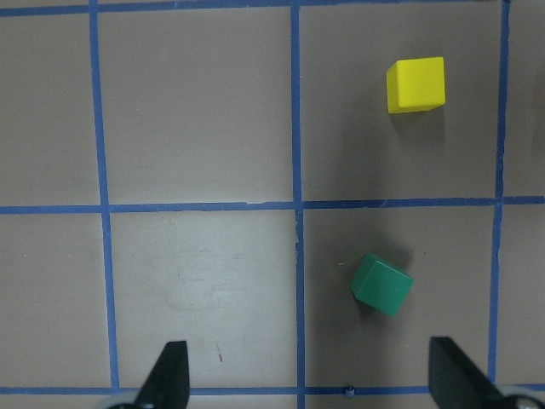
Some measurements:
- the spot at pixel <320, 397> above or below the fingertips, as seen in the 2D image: below
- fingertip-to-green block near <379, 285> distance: 293mm
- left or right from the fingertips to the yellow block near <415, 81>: right
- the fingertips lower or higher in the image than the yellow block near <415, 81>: lower
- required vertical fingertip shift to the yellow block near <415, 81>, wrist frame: up by 158mm
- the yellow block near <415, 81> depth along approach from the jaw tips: 275mm
